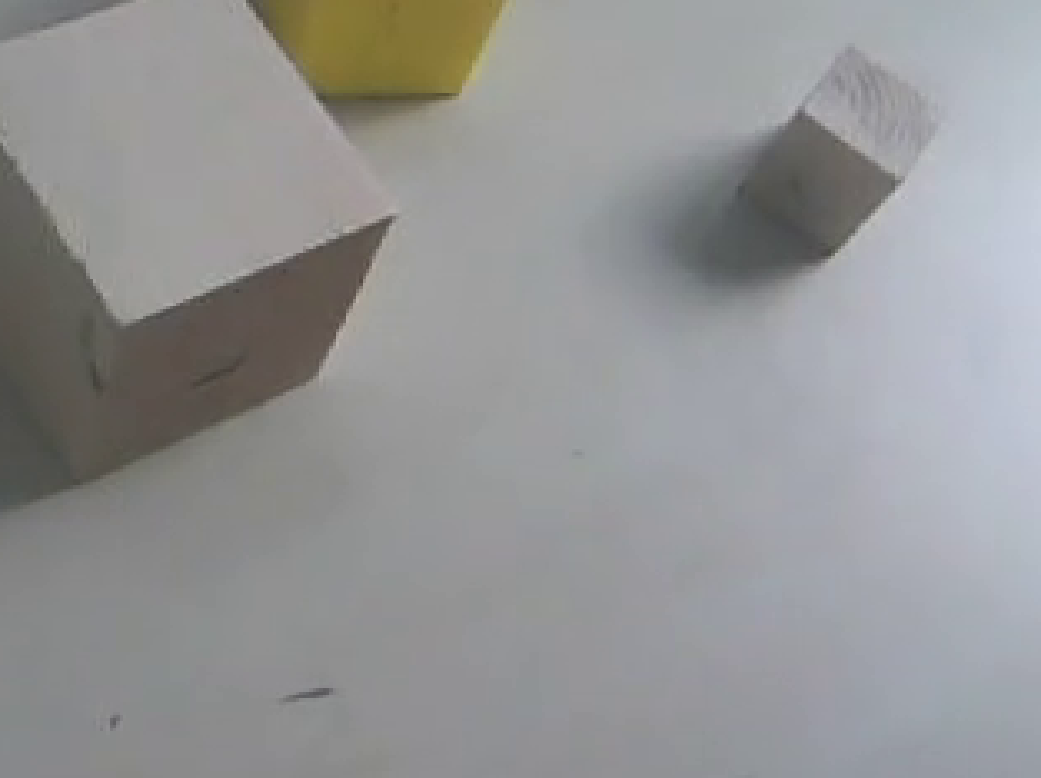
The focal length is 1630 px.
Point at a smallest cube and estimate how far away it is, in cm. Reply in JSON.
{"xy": [863, 128], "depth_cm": 50.5}
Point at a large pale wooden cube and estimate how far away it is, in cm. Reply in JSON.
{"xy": [161, 224], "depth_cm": 37.7}
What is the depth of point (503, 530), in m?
0.46
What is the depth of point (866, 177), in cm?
50.6
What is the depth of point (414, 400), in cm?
47.2
